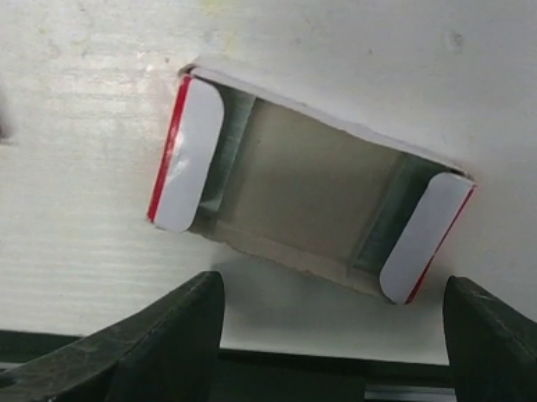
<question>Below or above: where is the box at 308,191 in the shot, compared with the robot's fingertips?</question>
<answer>above</answer>
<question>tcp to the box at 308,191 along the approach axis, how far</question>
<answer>1.0 centimetres</answer>
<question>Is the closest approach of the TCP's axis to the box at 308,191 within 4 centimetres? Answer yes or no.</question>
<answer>yes</answer>
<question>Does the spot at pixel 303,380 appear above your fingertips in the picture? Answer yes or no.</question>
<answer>no</answer>
